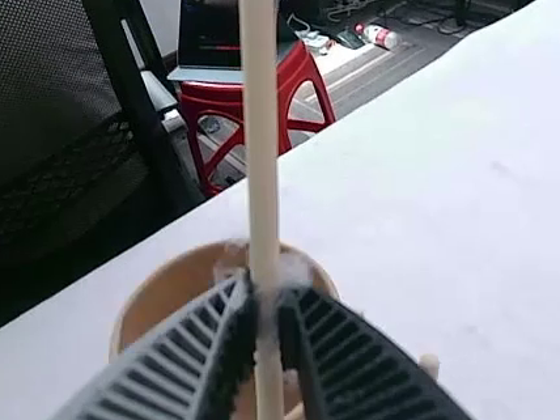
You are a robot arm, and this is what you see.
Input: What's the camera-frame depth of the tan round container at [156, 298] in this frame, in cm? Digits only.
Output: 20.3
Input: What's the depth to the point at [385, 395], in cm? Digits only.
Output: 9.6
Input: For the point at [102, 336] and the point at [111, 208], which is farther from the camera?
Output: point at [111, 208]
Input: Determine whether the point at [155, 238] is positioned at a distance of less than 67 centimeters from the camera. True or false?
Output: True
